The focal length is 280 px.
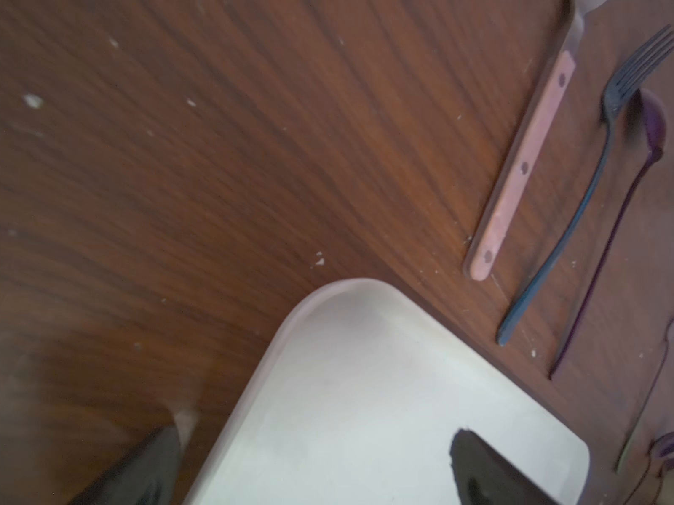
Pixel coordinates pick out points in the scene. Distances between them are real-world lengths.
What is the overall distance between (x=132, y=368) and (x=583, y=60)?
11.89 inches

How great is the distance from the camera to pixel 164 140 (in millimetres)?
87

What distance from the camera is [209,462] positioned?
0.316 feet

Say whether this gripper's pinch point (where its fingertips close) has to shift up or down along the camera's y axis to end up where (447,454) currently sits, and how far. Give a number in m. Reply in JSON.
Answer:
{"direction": "down", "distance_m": 0.056}

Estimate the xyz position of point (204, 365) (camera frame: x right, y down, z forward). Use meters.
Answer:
(-0.047, 0.038, 0.095)

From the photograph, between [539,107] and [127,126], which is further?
[539,107]

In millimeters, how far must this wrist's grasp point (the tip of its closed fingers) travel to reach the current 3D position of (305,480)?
48

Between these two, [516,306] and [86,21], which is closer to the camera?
[86,21]

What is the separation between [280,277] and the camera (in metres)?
0.11

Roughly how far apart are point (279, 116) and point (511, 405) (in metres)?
0.23

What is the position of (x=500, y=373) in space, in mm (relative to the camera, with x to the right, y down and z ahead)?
(108, 76, 196)

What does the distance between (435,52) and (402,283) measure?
4.18 inches

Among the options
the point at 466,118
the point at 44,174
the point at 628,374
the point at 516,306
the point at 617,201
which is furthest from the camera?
the point at 628,374

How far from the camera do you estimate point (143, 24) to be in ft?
0.27

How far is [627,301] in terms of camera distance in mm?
304

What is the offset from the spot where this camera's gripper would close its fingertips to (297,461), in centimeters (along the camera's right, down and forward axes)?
(-0.9, 2.8, 2.6)

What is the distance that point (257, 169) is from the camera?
10.4 cm

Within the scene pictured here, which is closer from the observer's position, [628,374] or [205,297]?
[205,297]

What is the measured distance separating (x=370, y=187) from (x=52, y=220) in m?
0.11

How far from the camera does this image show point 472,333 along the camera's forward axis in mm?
180

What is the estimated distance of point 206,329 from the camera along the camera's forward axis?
0.312ft

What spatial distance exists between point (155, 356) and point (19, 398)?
1.32 inches

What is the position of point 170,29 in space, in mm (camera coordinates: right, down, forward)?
(-51, -63, 87)

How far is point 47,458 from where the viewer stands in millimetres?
70

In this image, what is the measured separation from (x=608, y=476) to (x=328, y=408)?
0.40 m

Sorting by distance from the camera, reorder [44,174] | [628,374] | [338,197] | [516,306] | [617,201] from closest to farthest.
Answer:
1. [44,174]
2. [338,197]
3. [516,306]
4. [617,201]
5. [628,374]

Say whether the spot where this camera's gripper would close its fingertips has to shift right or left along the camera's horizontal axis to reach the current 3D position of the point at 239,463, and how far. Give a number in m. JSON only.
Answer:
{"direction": "left", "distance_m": 0.030}
